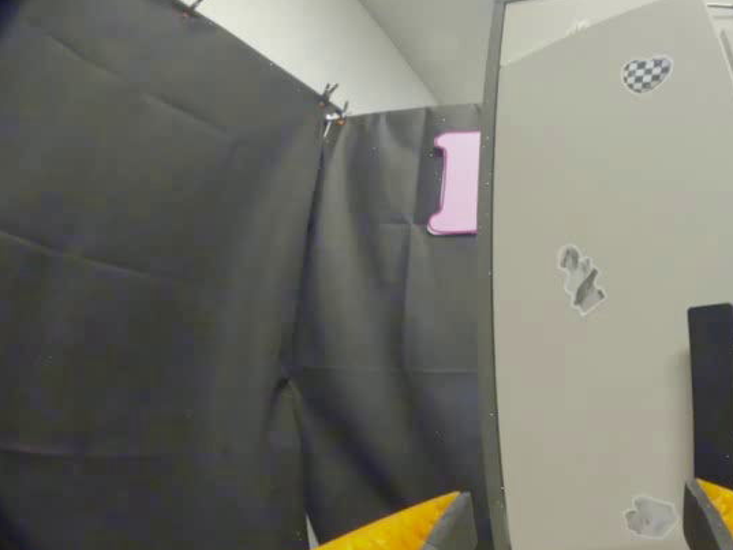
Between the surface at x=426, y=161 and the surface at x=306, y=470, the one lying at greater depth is the surface at x=426, y=161.
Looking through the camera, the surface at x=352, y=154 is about 1271 mm away.
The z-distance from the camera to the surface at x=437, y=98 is 2871 mm.
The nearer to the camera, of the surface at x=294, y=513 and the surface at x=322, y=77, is the surface at x=294, y=513.
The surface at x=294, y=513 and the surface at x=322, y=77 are 1843 mm apart.
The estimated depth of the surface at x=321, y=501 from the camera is 977 mm.
